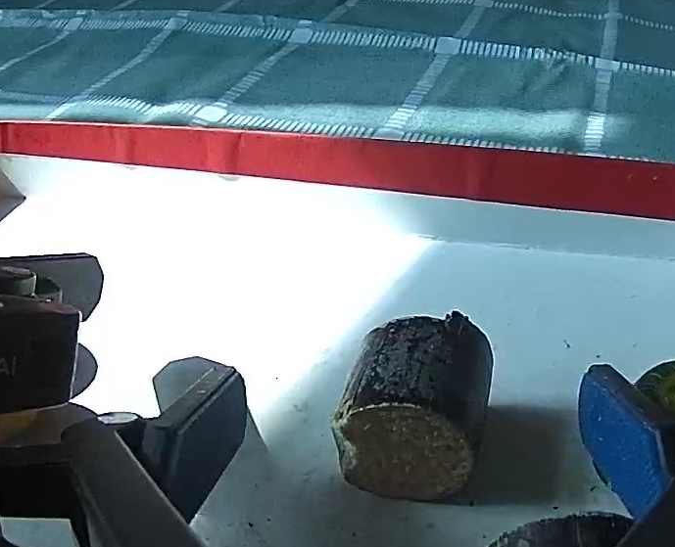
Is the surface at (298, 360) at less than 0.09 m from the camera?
nope

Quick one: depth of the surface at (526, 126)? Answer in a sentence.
Its depth is about 0.323 m.

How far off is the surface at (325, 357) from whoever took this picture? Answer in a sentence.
I'd say 0.213 m.

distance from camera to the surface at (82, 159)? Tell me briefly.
Maybe 0.278 m.

